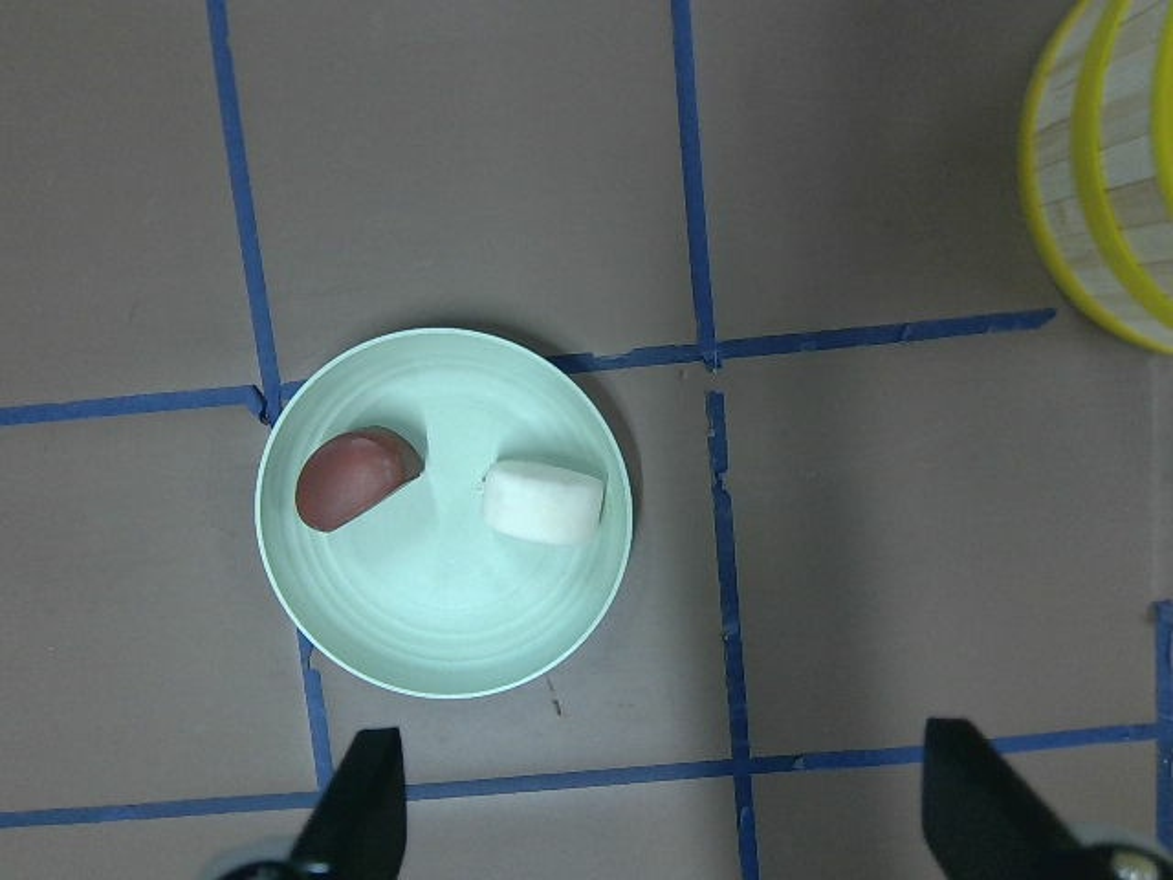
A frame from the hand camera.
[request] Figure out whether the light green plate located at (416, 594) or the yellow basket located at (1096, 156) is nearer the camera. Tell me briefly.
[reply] Going with the yellow basket.
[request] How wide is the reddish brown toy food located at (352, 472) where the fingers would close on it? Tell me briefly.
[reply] 1.5 inches wide.
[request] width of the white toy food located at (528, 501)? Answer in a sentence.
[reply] I'd estimate 1.5 inches.
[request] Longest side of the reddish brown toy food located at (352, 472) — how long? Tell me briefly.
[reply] Roughly 2.5 inches at its longest.
